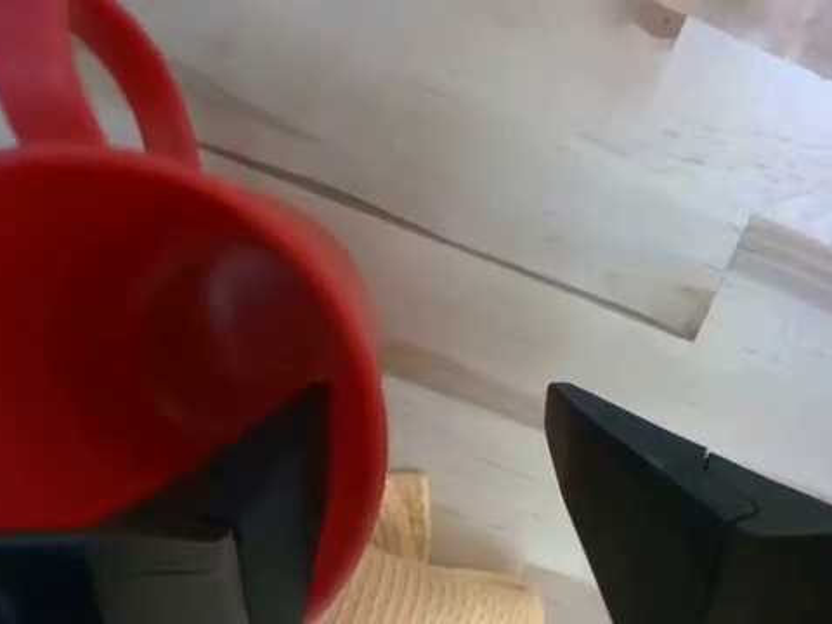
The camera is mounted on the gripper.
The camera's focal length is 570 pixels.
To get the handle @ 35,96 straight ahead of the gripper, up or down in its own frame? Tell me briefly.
Move up.
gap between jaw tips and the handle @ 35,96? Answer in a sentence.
Measured at the fingertips, my distance to the handle @ 35,96 is 0.104 m.
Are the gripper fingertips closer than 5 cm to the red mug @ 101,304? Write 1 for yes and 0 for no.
0
